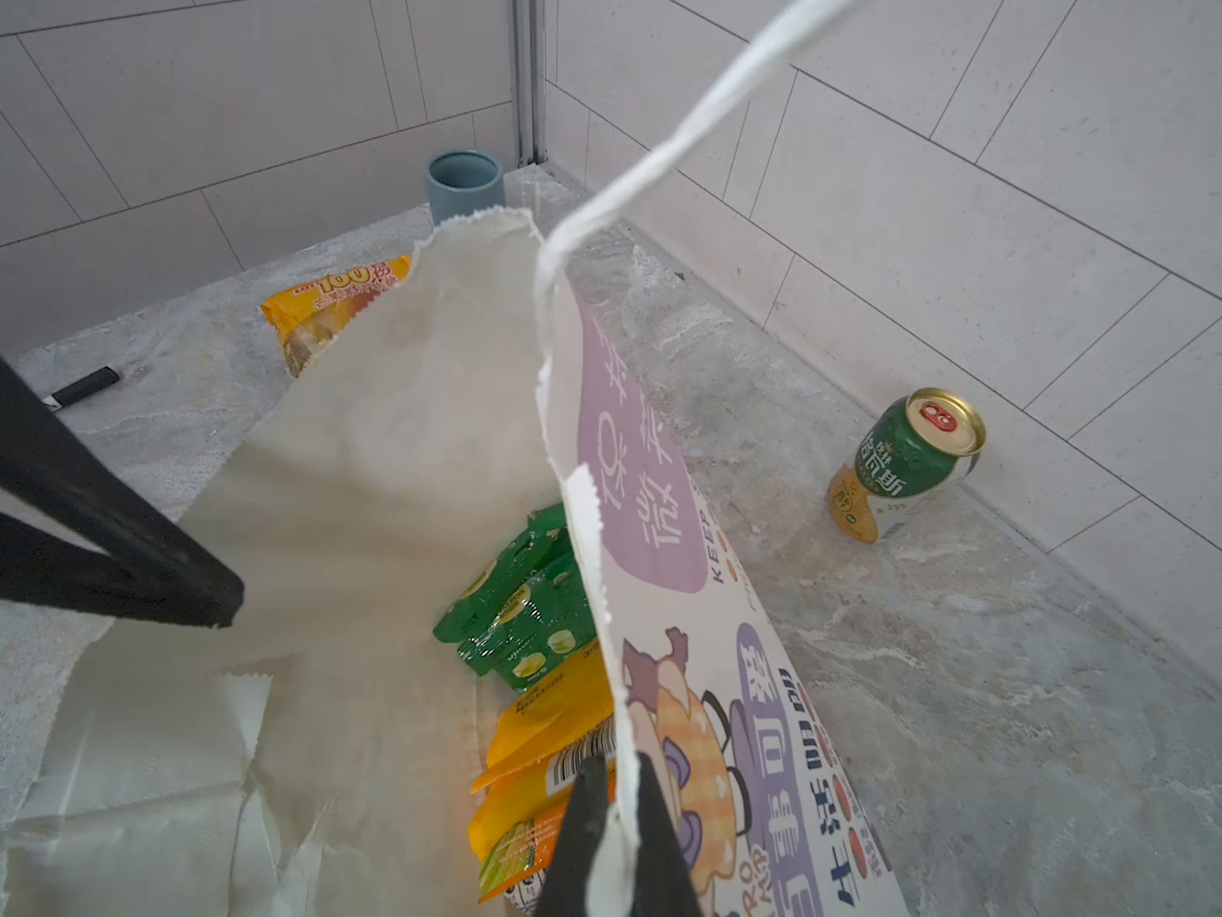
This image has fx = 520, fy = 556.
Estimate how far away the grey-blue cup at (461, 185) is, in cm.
52.7
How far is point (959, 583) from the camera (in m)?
0.419
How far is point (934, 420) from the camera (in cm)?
34.6
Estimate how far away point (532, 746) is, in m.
0.285
